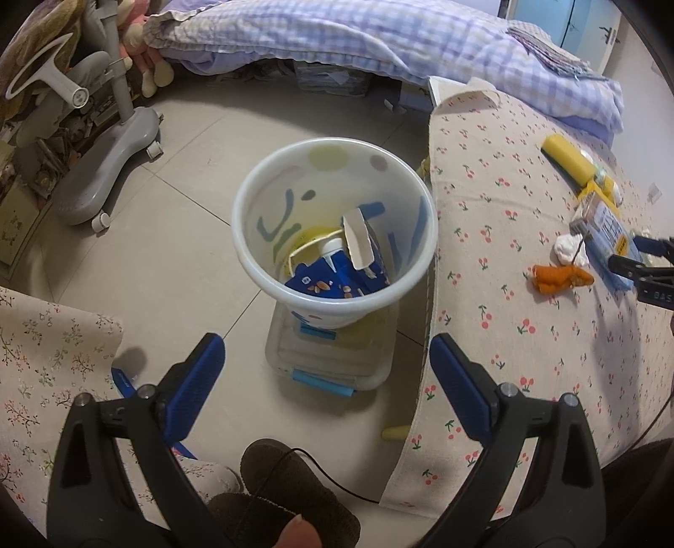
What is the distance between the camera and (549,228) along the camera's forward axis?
0.20 meters

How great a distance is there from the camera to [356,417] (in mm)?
414

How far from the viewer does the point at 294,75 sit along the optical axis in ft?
2.87

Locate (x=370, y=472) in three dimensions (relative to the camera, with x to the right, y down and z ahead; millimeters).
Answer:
(80, 385, 366)

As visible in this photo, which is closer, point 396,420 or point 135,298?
point 396,420

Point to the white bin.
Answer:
[270, 270]

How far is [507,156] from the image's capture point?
0.793ft

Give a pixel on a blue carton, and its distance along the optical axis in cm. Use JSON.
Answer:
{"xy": [337, 278], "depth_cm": 30.6}

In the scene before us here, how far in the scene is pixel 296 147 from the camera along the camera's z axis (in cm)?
25.2

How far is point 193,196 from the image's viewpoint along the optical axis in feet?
2.09

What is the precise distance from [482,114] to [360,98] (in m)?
0.68

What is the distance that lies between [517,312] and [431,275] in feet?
0.28

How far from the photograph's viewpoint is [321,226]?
383mm

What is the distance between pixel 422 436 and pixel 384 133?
2.620 feet

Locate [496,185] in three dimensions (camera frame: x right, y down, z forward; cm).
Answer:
(18.1, -8.6, 22.4)

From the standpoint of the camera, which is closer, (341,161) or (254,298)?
(341,161)

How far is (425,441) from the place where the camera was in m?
0.14

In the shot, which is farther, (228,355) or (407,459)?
(228,355)

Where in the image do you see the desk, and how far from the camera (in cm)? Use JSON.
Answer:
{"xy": [527, 337], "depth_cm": 15.5}

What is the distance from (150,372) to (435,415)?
565 millimetres
